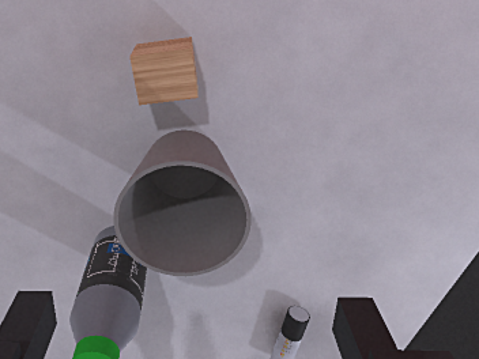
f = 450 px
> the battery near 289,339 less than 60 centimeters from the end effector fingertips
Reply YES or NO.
YES
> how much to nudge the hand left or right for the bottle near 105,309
6.1 centimeters to the left
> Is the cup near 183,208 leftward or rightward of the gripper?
left
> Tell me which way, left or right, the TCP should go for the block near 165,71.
left
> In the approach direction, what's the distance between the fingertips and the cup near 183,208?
19.9 centimeters
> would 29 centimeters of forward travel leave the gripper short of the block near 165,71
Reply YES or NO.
NO
